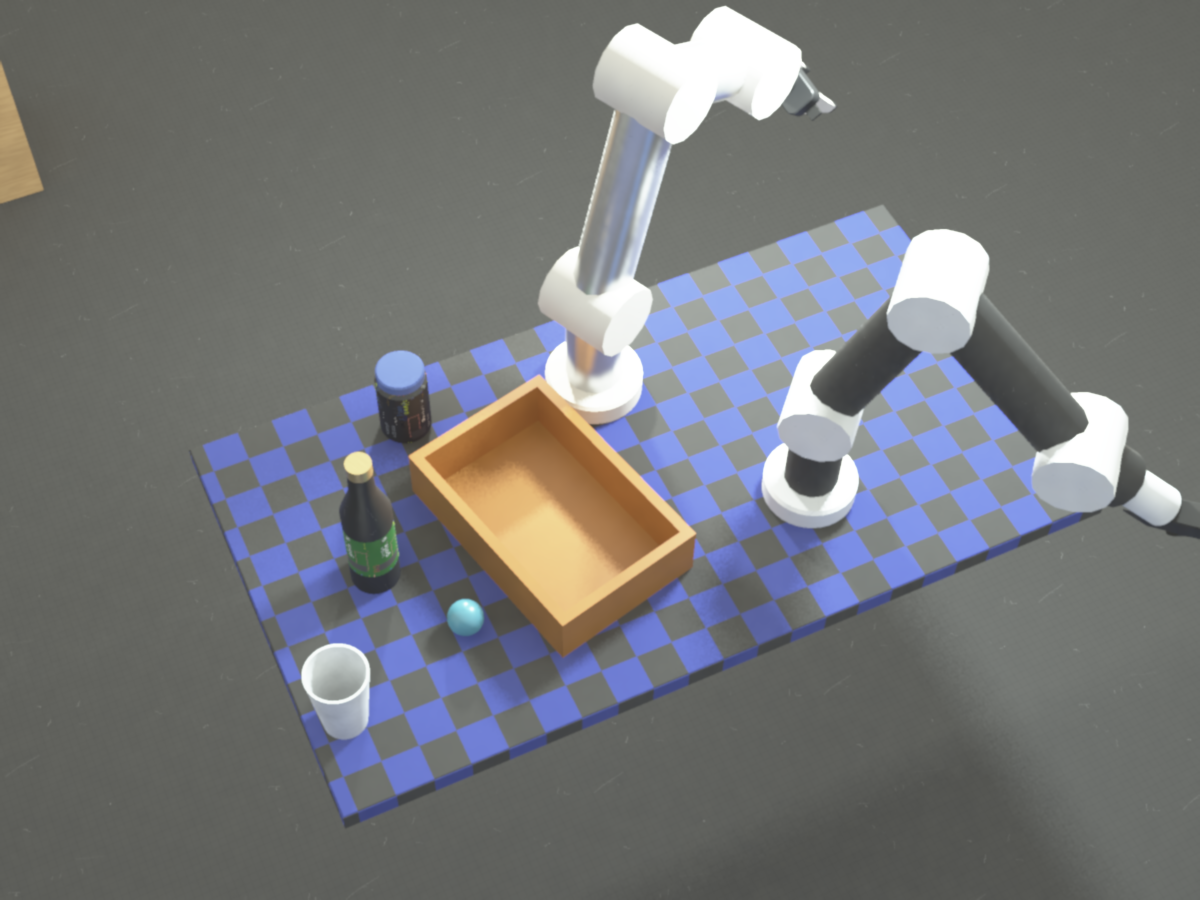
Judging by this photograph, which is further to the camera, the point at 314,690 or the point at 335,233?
the point at 335,233

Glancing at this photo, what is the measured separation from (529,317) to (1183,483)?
115.6cm

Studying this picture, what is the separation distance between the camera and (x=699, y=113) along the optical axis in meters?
2.057

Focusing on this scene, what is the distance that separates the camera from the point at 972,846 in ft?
8.881

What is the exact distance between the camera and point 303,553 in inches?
87.68

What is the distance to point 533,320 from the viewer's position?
10.719ft

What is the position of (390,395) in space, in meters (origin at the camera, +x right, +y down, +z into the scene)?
(-0.255, -0.066, 2.242)

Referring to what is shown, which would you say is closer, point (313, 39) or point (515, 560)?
point (515, 560)

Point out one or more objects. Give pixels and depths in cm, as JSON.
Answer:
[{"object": "cup", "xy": [337, 683], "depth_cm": 208.4}, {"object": "bottle", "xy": [368, 529], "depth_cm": 208.2}]

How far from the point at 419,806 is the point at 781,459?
0.847 meters

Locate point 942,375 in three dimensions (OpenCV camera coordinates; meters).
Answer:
(0.446, -0.097, 2.398)

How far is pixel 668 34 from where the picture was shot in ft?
12.130

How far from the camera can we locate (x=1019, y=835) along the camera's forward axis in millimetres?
2718

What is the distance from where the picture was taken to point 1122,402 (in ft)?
10.437

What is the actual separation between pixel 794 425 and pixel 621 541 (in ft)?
0.894

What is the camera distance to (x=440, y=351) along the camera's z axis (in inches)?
126.93

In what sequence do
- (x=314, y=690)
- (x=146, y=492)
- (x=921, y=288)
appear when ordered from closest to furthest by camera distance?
(x=921, y=288) < (x=314, y=690) < (x=146, y=492)

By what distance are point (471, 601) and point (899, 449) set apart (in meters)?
0.586
